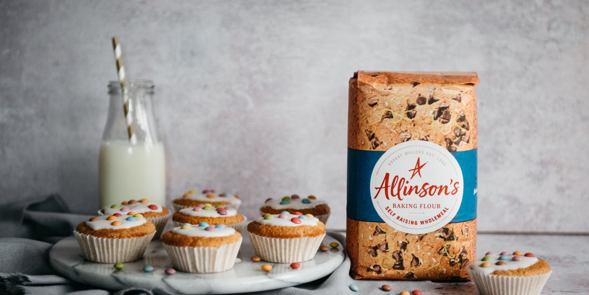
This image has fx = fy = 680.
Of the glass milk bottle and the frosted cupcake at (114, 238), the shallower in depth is the frosted cupcake.
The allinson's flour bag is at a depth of 0.568 m.
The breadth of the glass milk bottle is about 0.068 m.
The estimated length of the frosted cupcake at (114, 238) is 0.065 m.
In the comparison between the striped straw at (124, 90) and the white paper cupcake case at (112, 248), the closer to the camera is the white paper cupcake case.
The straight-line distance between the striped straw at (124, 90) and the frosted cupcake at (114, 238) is 0.215 m.
